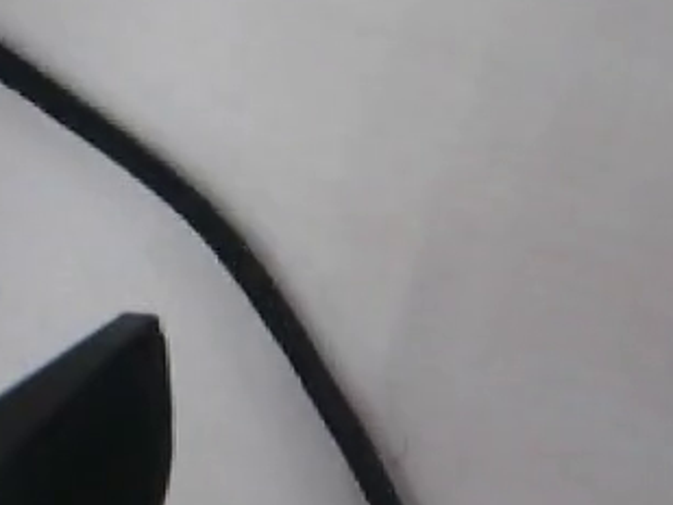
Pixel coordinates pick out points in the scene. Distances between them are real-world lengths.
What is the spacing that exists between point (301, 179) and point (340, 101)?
0.020 m

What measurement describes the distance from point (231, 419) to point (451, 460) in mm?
50

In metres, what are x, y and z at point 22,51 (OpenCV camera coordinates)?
(-0.069, -0.045, 0.244)

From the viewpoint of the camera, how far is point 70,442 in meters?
0.098

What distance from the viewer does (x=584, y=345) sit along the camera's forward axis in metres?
0.243

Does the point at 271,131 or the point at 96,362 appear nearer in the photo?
the point at 96,362

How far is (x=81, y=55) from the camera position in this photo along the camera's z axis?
0.243m

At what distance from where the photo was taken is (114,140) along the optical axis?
245 mm

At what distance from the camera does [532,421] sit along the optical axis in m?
0.246

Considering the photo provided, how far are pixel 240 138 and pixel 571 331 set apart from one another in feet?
0.284

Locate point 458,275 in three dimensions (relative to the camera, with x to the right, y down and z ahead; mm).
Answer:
(28, 5, 243)

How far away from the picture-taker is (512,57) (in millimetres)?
237

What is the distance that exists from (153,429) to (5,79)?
0.483 ft

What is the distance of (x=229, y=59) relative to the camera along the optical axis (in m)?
0.241

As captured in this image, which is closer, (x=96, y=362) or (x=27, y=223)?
(x=96, y=362)

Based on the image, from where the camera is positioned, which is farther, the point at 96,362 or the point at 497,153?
the point at 497,153

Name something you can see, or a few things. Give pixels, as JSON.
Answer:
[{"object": "strand", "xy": [227, 251]}]

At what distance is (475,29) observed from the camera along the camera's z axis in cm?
23.7
